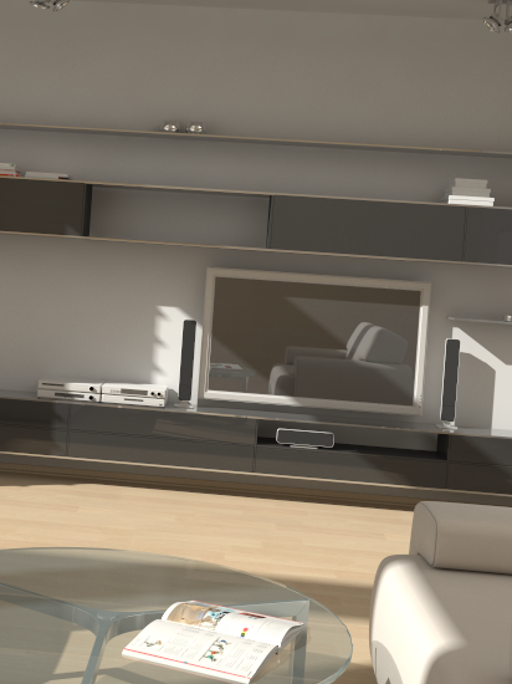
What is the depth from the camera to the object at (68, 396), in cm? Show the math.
Opposite edges: (37, 392), (100, 398)
Real size parallel to the image plane ≈ 35.4 cm
Size in the image = √((100 - 37)² + (398 - 392)²) = 63 px
Focal length ≈ 1100 px
Distance = focal length · real size / size in the image = 1100 · 35.4 / 63 = 618.1 cm
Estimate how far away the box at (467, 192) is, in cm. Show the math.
Opposite edges: (449, 190), (490, 192)
Real size parallel to the image plane ≈ 21.9 cm
Size in the image = √((490 - 449)² + (192 - 190)²) = 41 px
Distance = focal length · real size / size in the image = 1100 · 21.9 / 41 = 587.6 cm
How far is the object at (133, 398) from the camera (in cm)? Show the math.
Opposite edges: (101, 394), (166, 399)
Real size parallel to the image plane ≈ 36.6 cm
Size in the image = √((166 - 101)² + (399 - 394)²) = 65 px
Distance = focal length · real size / size in the image = 1100 · 36.6 / 65 = 619.4 cm
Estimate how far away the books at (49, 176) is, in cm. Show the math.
Opposite edges: (25, 174), (68, 177)
Real size parallel to the image plane ≈ 24.4 cm
Size in the image = √((68 - 25)² + (177 - 174)²) = 43 px
Distance = focal length · real size / size in the image = 1100 · 24.4 / 43 = 624.2 cm
